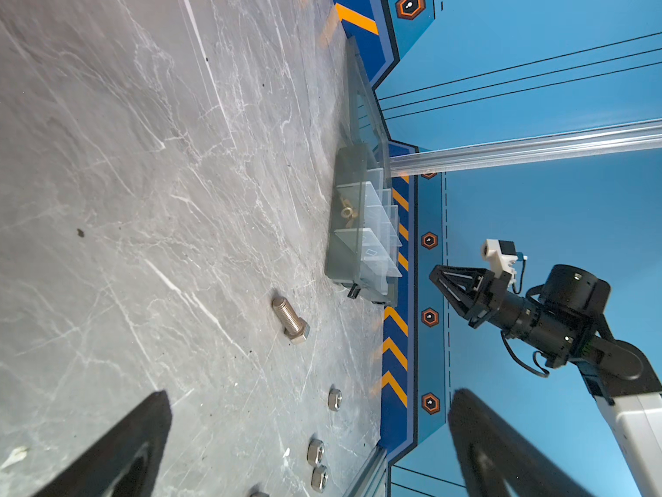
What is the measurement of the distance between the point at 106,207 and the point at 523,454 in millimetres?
188

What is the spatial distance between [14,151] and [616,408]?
2.014 feet

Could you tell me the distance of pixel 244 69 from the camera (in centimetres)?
24.5

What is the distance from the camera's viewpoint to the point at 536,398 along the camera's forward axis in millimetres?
704

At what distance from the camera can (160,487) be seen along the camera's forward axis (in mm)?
173

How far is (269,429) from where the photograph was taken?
0.281m

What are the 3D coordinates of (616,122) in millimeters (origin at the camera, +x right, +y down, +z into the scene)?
(641, -267, 699)

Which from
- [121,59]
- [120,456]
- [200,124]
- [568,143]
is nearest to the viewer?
[120,456]

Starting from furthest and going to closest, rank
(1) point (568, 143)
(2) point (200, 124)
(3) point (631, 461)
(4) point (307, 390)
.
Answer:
(1) point (568, 143) > (3) point (631, 461) > (4) point (307, 390) > (2) point (200, 124)

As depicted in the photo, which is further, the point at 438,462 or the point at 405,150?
the point at 405,150

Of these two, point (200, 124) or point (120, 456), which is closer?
point (120, 456)

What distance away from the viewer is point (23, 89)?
4.41 inches

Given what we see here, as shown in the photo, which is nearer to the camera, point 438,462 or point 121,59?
point 121,59

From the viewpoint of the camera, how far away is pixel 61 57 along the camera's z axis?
124 millimetres

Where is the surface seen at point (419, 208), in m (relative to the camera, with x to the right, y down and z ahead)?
(0.255, -0.111, 0.872)

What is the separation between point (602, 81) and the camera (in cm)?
58.7

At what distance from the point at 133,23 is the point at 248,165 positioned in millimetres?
115

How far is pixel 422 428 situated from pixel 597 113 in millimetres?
787

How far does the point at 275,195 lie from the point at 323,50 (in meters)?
0.246

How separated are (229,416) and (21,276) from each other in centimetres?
17.0

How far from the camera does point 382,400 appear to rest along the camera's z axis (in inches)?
31.06

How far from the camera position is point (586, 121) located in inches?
27.50

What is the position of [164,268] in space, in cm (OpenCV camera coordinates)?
(-10.3, 1.2, 17.5)
